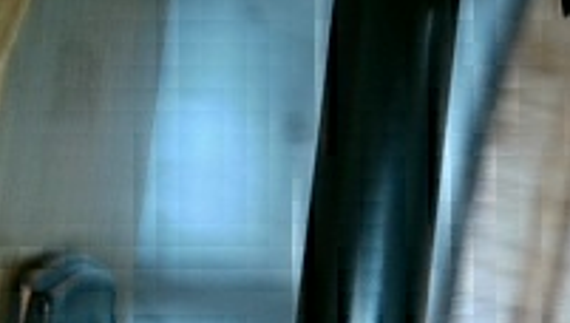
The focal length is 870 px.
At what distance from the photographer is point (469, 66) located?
0.213 meters

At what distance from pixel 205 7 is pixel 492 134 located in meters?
0.077

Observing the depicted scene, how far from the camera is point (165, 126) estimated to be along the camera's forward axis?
0.704 ft

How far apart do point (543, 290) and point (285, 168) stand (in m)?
0.070

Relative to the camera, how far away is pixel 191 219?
0.699 feet

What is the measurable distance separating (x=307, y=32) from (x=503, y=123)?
0.053 m

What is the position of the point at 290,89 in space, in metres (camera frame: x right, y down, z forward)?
(0.001, -0.018, 0.215)

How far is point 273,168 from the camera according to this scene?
21.3 centimetres

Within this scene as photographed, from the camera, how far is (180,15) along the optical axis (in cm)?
21.6

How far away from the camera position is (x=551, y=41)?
0.212m

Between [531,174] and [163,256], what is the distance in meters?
0.091

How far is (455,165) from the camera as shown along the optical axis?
21.2cm

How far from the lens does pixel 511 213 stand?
0.210 m

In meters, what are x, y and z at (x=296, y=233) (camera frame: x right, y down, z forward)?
(0.003, 0.017, 0.212)

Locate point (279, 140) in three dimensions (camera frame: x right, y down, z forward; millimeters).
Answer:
(-1, -5, 214)

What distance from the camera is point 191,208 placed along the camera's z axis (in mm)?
213

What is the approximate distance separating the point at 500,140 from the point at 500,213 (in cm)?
1.8
